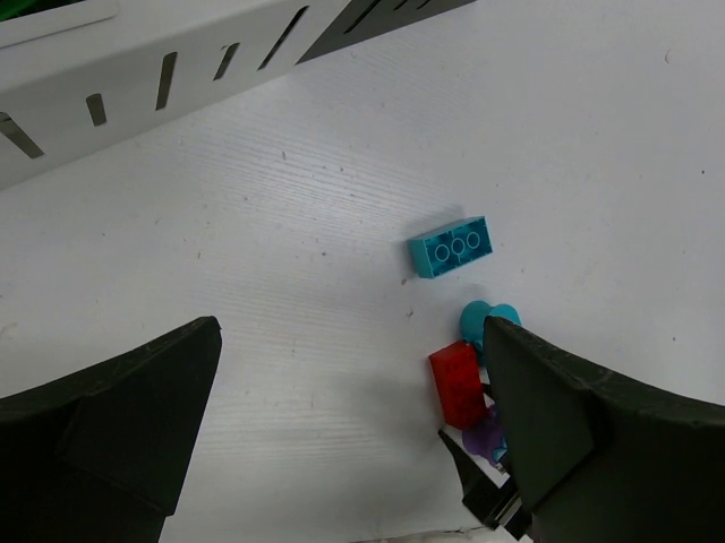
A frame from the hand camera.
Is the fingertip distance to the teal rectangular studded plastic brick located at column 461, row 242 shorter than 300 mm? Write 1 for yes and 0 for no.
1
